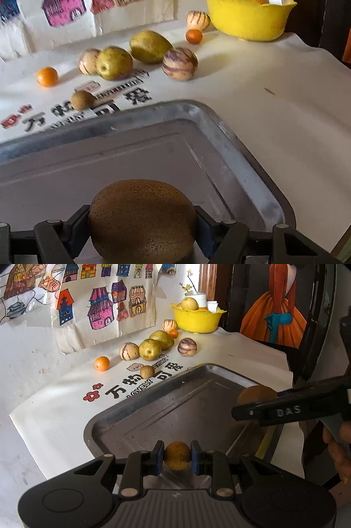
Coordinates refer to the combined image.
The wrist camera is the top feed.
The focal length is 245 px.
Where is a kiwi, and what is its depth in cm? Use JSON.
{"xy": [142, 223], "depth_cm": 11.1}
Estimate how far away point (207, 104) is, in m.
0.295
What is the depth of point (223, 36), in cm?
45.3
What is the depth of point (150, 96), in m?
0.320
